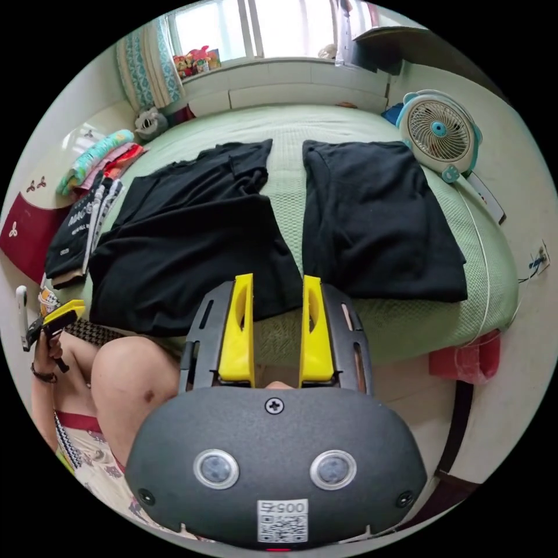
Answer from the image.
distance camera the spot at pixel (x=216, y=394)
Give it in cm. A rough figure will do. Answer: 5 centimeters
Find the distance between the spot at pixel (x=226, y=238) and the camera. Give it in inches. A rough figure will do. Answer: 8 inches
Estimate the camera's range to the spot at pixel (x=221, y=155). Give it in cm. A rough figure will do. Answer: 34 centimeters
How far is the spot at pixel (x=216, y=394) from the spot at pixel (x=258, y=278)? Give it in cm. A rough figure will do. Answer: 15 centimeters
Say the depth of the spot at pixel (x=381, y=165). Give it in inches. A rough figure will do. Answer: 8 inches
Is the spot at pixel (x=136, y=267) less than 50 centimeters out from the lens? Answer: Yes
